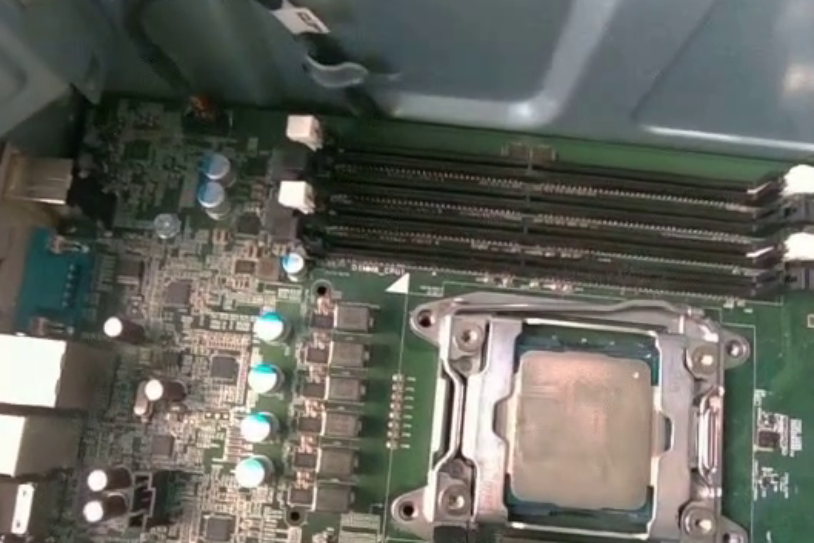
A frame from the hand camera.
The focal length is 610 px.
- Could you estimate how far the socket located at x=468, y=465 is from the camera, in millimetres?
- Roughly 174 mm.
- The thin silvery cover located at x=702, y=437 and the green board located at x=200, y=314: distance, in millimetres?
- Somewhere around 151 mm.
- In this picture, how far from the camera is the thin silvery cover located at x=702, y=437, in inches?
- It's roughly 6.9 in from the lens.
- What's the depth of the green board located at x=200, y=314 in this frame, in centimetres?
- 18.2 cm from the camera.
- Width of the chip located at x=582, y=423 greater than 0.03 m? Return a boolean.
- True
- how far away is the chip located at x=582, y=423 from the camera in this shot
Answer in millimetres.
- The depth is 173 mm.
